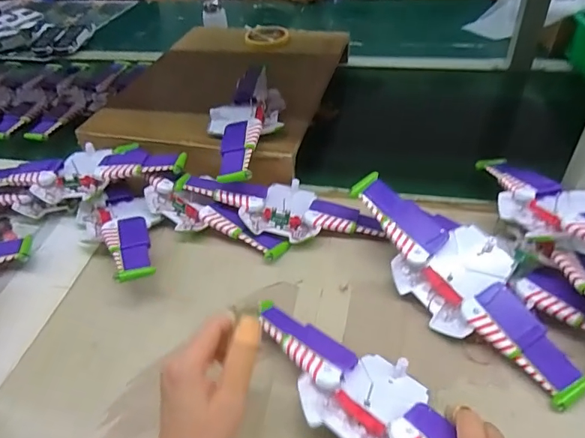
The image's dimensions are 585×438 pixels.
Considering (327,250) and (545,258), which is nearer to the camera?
(545,258)

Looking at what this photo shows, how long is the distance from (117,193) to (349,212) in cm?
33.6

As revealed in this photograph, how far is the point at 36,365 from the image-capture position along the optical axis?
457 mm

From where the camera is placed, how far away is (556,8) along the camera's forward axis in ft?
2.88

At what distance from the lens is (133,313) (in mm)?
499

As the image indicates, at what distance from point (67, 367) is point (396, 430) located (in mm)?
331

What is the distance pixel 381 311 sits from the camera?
0.48 meters

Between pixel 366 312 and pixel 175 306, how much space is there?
0.710ft

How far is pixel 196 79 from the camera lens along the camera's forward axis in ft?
2.83

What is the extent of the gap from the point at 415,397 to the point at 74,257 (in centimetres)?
44.1

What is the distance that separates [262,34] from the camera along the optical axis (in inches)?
36.50

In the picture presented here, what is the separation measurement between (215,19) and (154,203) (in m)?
0.61

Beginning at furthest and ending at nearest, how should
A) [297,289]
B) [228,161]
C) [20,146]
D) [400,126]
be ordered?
[400,126] → [20,146] → [228,161] → [297,289]

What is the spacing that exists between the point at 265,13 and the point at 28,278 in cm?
100.1

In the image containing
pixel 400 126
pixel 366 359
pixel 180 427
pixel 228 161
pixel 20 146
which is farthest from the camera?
pixel 400 126

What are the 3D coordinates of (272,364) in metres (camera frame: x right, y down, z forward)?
(-0.020, 0.145, 0.439)

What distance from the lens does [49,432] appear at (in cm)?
41.1

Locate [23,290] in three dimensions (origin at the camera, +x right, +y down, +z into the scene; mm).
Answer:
(-326, 87, 536)

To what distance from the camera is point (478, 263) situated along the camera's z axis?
46.7 centimetres

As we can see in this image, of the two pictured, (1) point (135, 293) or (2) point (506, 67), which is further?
(2) point (506, 67)

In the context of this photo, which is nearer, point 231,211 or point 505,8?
point 231,211

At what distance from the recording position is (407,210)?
1.651ft

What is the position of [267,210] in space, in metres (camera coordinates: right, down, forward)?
(-0.033, -0.011, 0.572)
